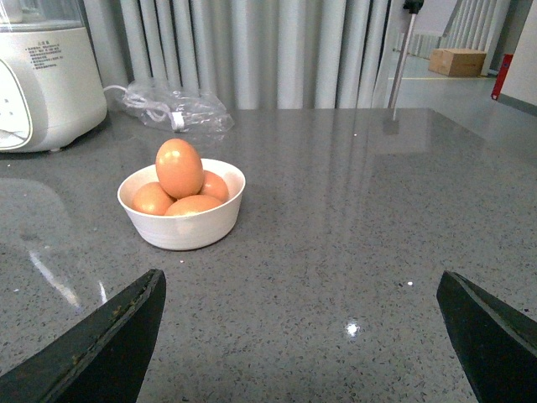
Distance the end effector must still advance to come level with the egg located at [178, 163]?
The forward offset of the egg located at [178, 163] from the gripper's fingertips along the gripper's axis is 20.3 centimetres.
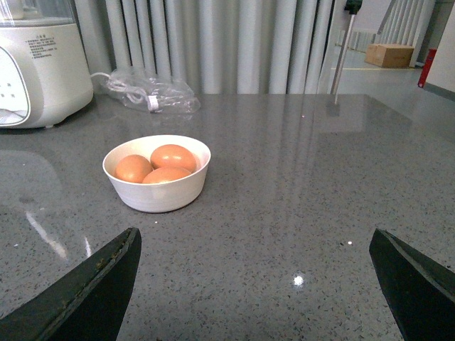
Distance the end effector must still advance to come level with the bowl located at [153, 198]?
The forward offset of the bowl located at [153, 198] from the gripper's fingertips along the gripper's axis is 16.1 centimetres.
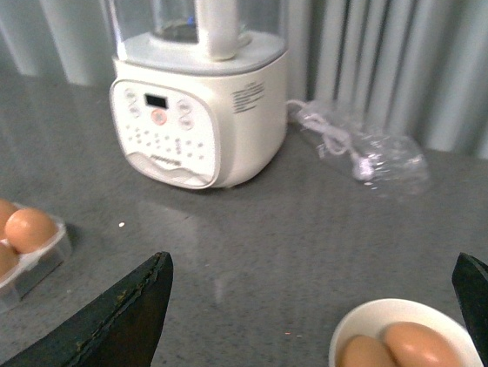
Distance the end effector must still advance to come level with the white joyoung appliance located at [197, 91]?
The forward offset of the white joyoung appliance located at [197, 91] from the gripper's fingertips along the gripper's axis is 33.1 centimetres.
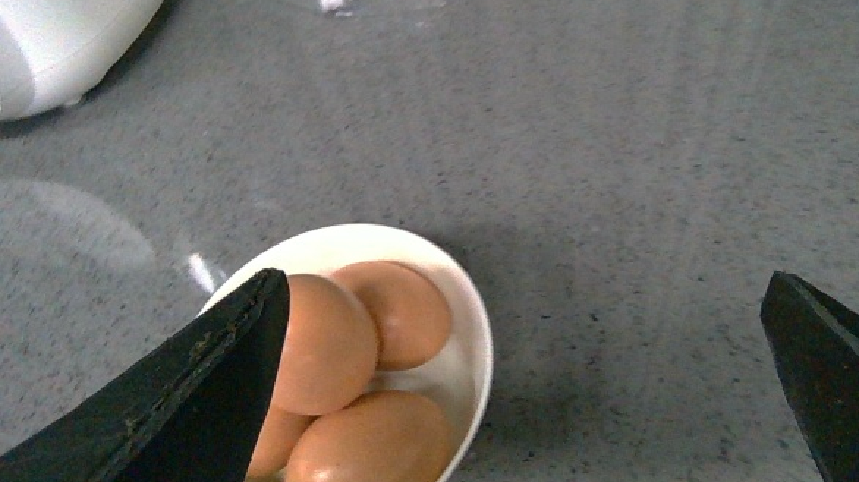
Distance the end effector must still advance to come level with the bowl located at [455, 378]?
The forward offset of the bowl located at [455, 378] from the gripper's fingertips along the gripper's axis is 8.4 centimetres.
